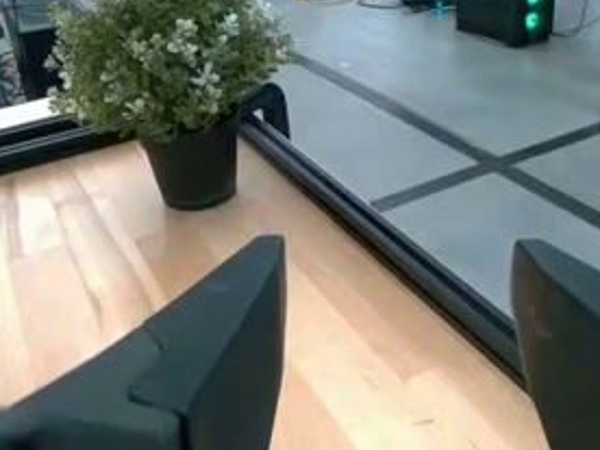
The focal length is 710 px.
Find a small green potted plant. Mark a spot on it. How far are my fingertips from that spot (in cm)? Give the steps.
Where the fingertips would meet: at (391, 285), depth ~ 10.9 cm
Small green potted plant: at (175, 44), depth ~ 50.5 cm
Forward = object depth - fingertip depth = 50.5 - 10.9 = 39.6 cm
Right of the fingertips ~ -11.6 cm
Down from the fingertips ~ -10.5 cm
Straight-line distance = sqrt(forward**2 + right**2 + down**2) = sqrt(39.6**2 + (-11.6)**2 + (-10.5)**2) = 42.6 cm
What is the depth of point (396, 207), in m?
2.198
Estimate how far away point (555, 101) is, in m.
2.823
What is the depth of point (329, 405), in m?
0.401
